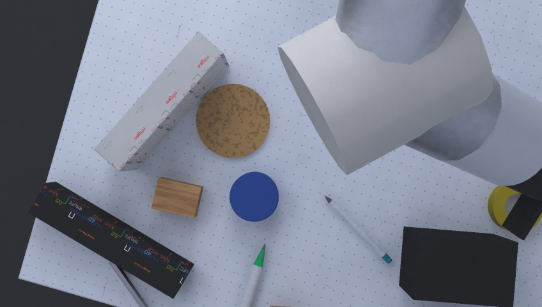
Checking: how far is the cylinder located at column 254, row 196 from my camera right now?
a) 1.782 meters
b) 2.773 meters
c) 0.736 meters
d) 1.145 meters
Answer:
c)
Checking: how far is point column 142, row 291 from my camera right now?
a) 0.270 meters
b) 0.457 meters
c) 0.773 meters
d) 1.310 meters
Answer:
c)
Checking: how far is the coaster located at column 232, row 121 from my camera right now?
a) 0.771 meters
b) 0.351 meters
c) 1.694 meters
d) 0.159 meters
Answer:
a)
Checking: how far is point column 484, row 183 from my camera right now?
a) 1.154 meters
b) 0.775 meters
Answer:
b)
Checking: how far is the box located at column 458, row 267 from my camera right now?
a) 0.695 meters
b) 0.326 meters
Answer:
a)
